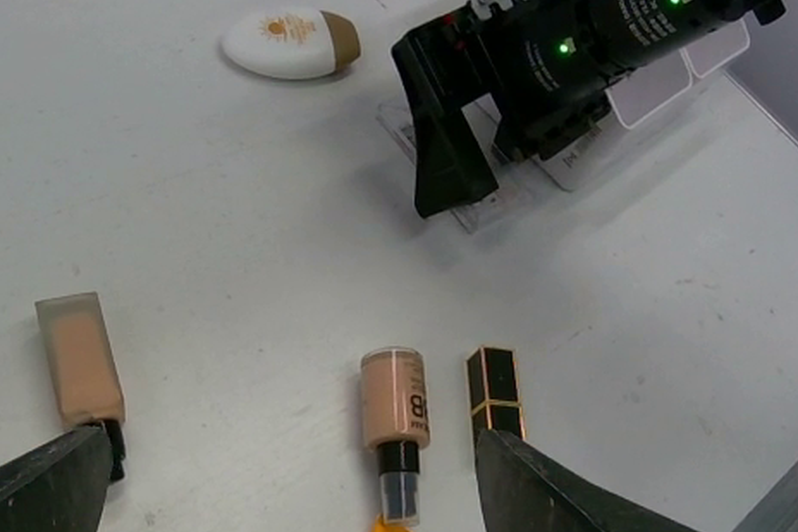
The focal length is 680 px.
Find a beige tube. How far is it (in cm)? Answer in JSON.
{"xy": [81, 357], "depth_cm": 33.8}
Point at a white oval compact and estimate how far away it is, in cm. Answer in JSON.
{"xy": [291, 43], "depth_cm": 47.5}
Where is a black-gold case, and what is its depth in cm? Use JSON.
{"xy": [494, 389], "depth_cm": 39.8}
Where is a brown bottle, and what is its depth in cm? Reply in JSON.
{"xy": [391, 410], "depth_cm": 36.4}
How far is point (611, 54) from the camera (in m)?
0.335
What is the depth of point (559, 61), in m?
0.352
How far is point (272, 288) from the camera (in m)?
0.416
